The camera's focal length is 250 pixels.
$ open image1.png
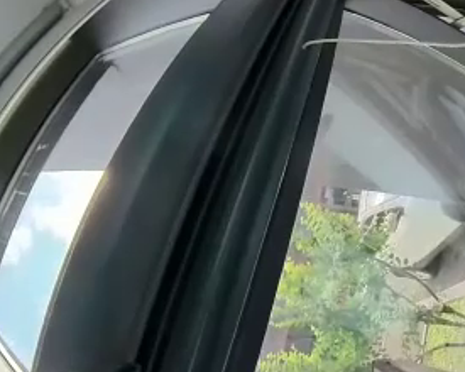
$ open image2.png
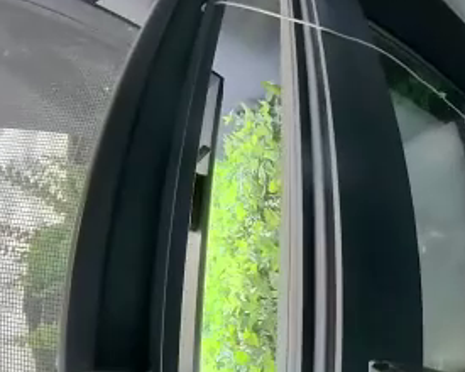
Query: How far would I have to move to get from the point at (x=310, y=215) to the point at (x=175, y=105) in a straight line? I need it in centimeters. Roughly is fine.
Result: 10 centimeters.
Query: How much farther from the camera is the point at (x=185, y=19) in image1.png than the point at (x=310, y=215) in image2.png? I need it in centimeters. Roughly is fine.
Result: 43 centimeters.
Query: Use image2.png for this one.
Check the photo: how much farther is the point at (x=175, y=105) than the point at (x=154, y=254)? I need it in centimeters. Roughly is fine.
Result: 4 centimeters.
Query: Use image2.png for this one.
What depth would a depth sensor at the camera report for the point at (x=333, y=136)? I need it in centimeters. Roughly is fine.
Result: 14 centimeters.
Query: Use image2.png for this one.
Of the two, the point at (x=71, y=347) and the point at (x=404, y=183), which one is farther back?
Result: The point at (x=404, y=183).
